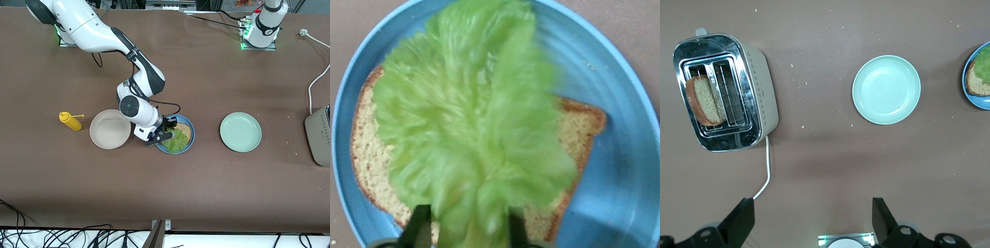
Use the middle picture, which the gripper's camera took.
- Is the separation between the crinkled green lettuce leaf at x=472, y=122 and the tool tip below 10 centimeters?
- yep
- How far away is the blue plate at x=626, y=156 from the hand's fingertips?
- The fingertips are 85 millimeters from the blue plate at x=626, y=156.
